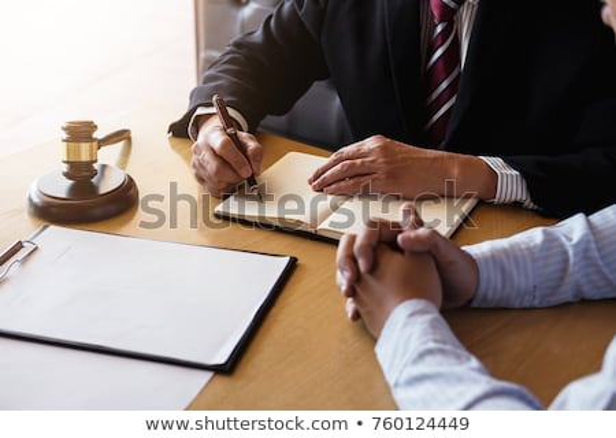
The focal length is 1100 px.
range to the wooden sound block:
1.10 m
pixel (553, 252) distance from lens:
1.01 m
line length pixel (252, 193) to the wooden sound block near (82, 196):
0.18 m
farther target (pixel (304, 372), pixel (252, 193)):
Pixel (252, 193)
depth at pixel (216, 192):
1.16 m
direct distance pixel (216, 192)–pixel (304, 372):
0.32 m
